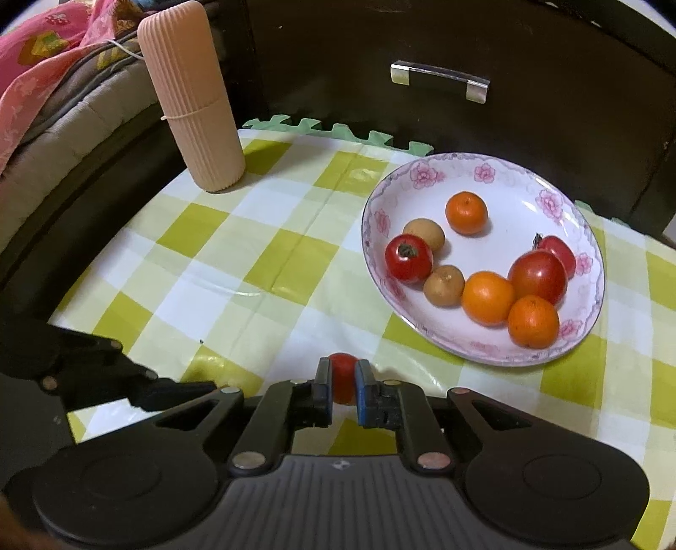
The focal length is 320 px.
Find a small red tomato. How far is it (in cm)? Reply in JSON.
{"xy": [343, 375], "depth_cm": 13.8}
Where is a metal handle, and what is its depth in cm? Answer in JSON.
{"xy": [440, 81], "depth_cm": 21.9}
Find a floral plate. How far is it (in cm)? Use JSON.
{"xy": [380, 203], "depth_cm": 22.2}
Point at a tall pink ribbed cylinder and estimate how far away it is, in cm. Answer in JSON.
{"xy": [190, 97], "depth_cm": 19.5}
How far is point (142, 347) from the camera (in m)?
0.205
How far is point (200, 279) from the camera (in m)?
0.234
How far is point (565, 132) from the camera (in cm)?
20.1
